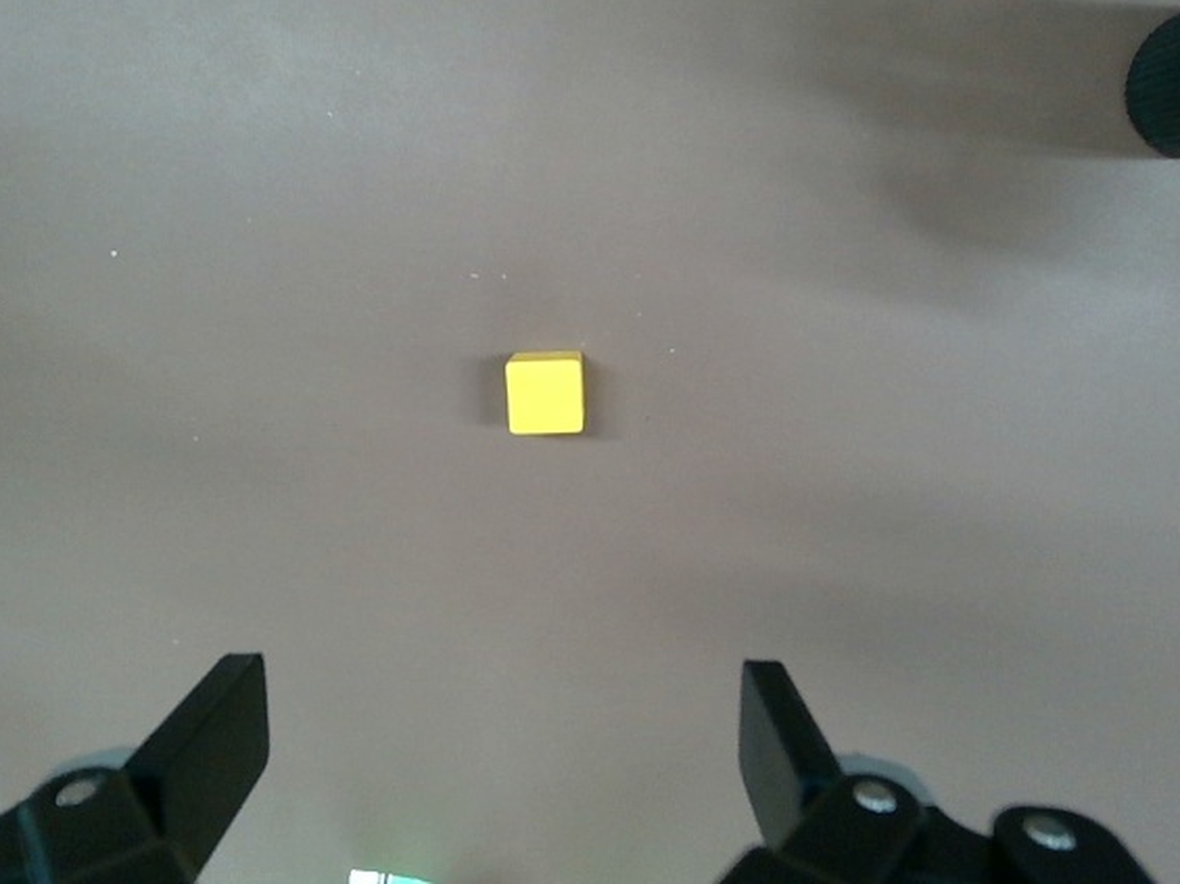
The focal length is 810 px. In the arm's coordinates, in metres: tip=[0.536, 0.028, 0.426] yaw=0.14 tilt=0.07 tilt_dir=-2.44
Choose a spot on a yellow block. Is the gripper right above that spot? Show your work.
Yellow block: pixel (544, 381)
Going straight down, the gripper lands at: (575, 388)
Gap right in the picture ~ -0.020 m
Gap up in the picture ~ 0.006 m
Picture right, in the arm's axes = (cos(yaw), sin(yaw)) = (cos(0.14), sin(0.14)) = (0.990, 0.140)
Picture up, in the arm's axes = (-sin(yaw), cos(yaw)) = (-0.140, 0.990)
Move = gap right * picture right + gap up * picture up = -0.020 * (0.990, 0.140) + 0.006 * (-0.140, 0.990) = (-0.021, 0.003) m
Goal = tip + move = (0.536, 0.028) + (-0.021, 0.003) = (0.515, 0.031) m
Distance to move = sqrt((-0.021)**2 + 0.003**2) = 0.021 m
Lined up (within 0.02 m)? 0.021 >= 0.02, so no
